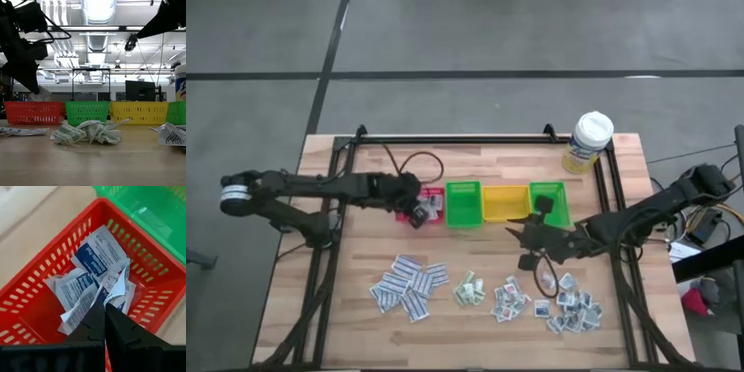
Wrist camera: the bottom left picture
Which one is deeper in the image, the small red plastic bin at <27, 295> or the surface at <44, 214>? the surface at <44, 214>
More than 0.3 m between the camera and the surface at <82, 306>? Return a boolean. false
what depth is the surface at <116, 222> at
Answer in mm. 159 mm
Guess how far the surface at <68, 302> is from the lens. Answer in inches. 6.4 in
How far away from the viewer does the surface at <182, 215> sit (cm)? 22.0 cm
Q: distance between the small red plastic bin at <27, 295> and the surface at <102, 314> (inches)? 4.1 in
